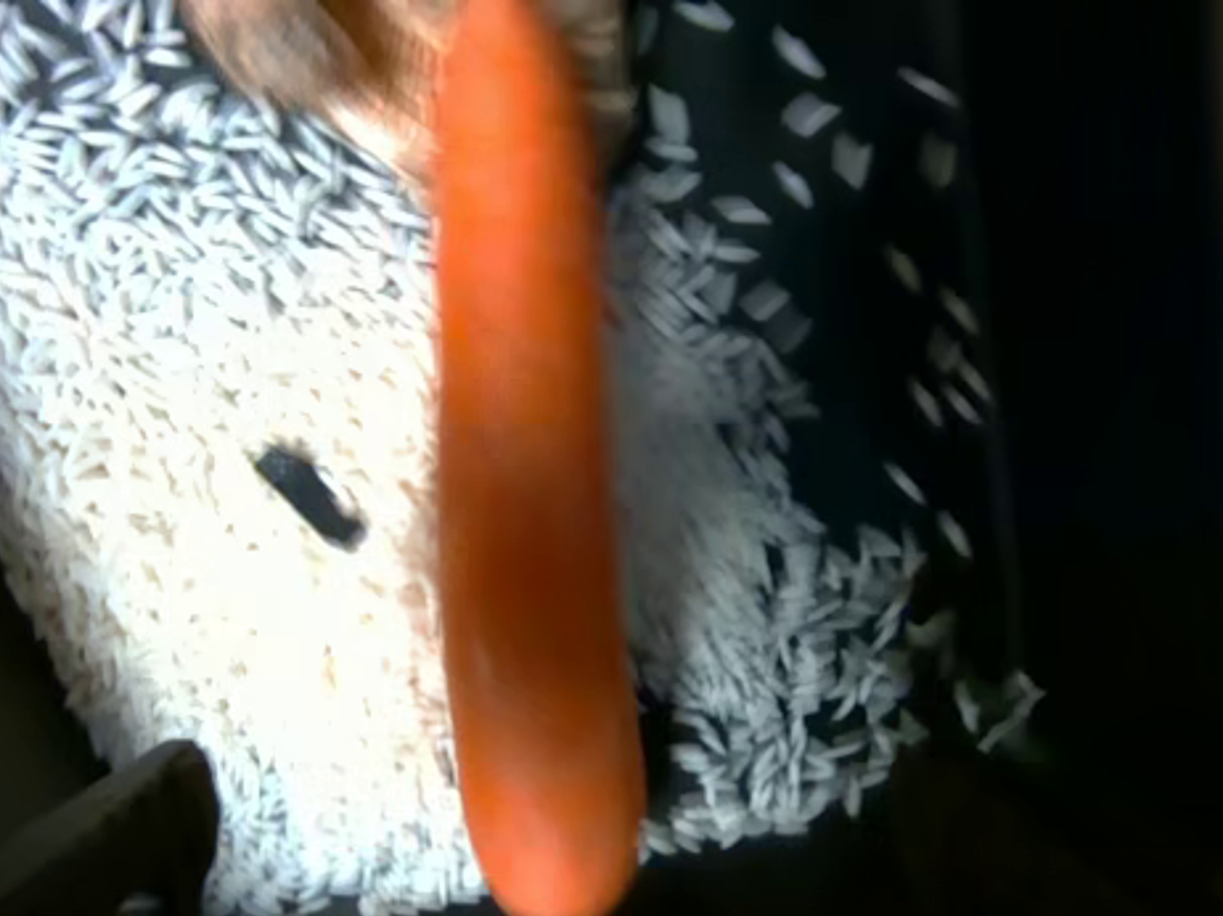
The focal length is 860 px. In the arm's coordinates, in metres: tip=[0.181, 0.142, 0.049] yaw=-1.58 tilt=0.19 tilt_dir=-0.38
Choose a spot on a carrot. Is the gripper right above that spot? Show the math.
Carrot: at (533, 618)
Where the gripper would land: (543, 695)
Gap right in the image ≈ -0.001 m
Gap up in the image ≈ 0.011 m
Image right, in the arm's axes = (cos(yaw), sin(yaw)) = (cos(-1.58), sin(-1.58)) = (-0.009, -1.000)
Image up, in the arm's axes = (-sin(yaw), cos(yaw)) = (1.000, -0.009)
Move = gap right × image right + gap up × image up = -0.001 × (-0.009, -1.000) + 0.011 × (1.000, -0.009) = (0.011, 0.001) m
Target = tip + move = (0.181, 0.142) + (0.011, 0.001) = (0.192, 0.143) m
Distance to move = √(0.011² + 0.001²) = 0.011 m
Lined up (within 0.02 m)? 0.011 < 0.02, so yes
